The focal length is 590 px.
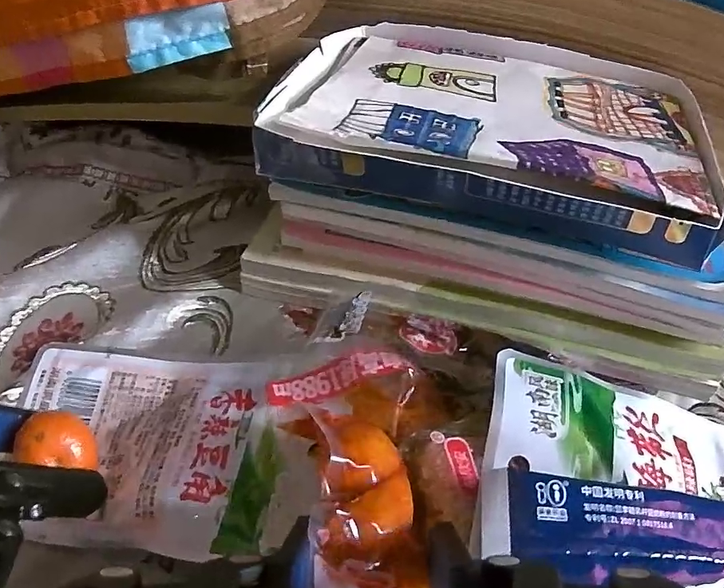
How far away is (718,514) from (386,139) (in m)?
0.192

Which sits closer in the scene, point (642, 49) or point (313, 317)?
point (313, 317)

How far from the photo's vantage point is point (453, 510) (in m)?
0.172

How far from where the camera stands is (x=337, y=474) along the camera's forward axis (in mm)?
151

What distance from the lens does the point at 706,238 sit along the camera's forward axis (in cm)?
20.2

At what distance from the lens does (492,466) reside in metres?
0.179

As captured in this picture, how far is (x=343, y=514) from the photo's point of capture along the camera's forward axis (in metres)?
0.142

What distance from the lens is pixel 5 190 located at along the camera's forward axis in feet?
1.165

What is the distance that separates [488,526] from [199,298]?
0.189 m

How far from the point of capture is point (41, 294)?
287mm

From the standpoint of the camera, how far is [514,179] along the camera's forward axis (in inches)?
8.49

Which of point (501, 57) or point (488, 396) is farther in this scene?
point (501, 57)

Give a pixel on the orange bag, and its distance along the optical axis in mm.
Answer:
(365,476), 151 mm

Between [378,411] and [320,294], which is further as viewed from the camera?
[320,294]

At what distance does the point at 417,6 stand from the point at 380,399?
0.261 m

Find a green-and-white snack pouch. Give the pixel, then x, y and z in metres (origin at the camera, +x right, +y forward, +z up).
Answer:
[611,428], at (0.090, 0.196, -0.046)

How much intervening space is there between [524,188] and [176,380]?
0.167m

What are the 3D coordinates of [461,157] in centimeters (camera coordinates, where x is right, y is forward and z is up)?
(3.8, 22.5, 5.4)

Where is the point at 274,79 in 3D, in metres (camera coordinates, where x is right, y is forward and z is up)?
(-0.050, 0.326, 0.126)
